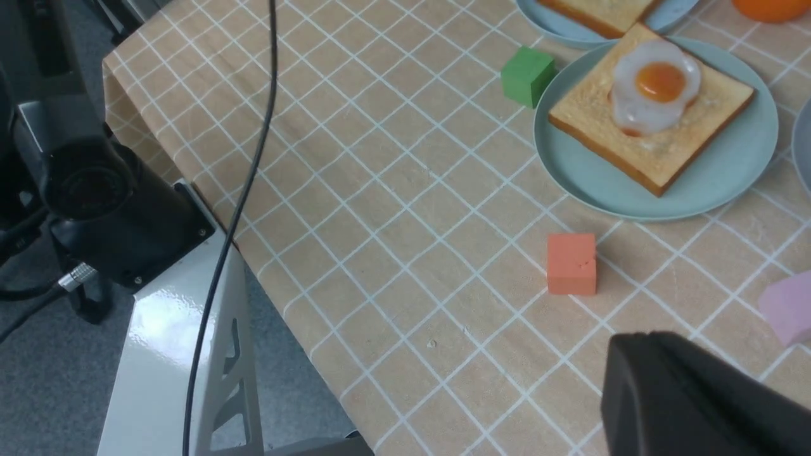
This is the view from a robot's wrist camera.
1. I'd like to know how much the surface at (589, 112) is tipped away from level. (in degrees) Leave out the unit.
6
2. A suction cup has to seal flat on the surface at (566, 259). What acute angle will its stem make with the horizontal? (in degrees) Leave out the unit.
89
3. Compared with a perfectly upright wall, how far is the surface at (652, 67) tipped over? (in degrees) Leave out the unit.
87
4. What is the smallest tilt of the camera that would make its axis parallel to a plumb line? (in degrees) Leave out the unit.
33
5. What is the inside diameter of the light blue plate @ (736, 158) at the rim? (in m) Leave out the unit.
0.18
